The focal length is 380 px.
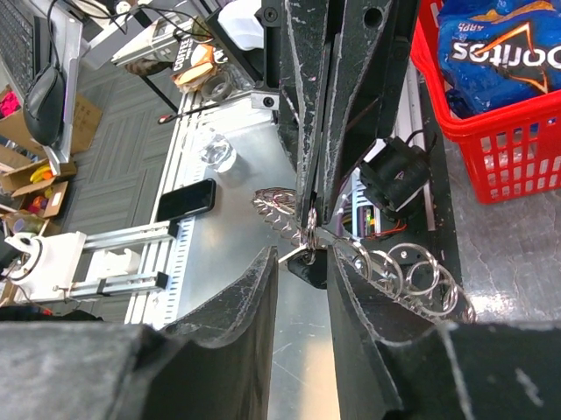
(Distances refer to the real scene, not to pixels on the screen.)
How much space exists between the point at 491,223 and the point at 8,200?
3.02m

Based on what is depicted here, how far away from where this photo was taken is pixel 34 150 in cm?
283.5

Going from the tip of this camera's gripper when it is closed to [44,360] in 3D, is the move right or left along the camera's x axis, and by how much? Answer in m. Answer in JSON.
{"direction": "left", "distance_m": 0.029}

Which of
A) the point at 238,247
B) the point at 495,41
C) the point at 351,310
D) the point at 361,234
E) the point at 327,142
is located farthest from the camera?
the point at 238,247

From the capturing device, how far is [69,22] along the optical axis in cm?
45.7

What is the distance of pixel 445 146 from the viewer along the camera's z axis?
0.60m

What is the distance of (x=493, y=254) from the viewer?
0.50m

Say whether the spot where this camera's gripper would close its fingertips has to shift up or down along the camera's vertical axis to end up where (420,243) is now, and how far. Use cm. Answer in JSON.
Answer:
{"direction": "down", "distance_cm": 3.2}

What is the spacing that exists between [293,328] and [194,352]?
0.57 m

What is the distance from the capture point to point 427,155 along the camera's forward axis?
18.79 inches

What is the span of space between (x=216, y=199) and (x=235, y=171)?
0.230 feet

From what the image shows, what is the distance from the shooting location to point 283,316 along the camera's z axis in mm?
604

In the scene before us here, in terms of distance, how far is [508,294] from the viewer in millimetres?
468

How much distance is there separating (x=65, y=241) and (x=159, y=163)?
151.1 cm

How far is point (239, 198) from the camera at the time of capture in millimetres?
763

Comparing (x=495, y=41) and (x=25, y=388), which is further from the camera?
(x=495, y=41)

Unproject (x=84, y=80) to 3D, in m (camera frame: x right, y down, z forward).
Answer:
(-1.685, -1.125, 3.367)

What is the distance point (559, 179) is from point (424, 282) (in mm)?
221

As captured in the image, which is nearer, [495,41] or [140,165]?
[495,41]

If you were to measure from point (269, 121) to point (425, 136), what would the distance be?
13.34 inches

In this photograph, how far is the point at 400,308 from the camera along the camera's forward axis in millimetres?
86

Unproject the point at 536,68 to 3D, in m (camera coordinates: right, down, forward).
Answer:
(0.291, -0.161, 0.406)

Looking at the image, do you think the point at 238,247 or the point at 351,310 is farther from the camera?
the point at 238,247

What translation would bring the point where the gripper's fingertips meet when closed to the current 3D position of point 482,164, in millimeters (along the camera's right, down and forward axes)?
(225, -70, 270)

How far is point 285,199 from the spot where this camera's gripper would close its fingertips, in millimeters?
31

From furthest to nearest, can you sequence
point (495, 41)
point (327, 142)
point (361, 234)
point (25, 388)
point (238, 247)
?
point (238, 247) → point (361, 234) → point (495, 41) → point (327, 142) → point (25, 388)

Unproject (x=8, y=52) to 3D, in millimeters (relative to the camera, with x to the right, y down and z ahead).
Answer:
(-446, -260, 649)
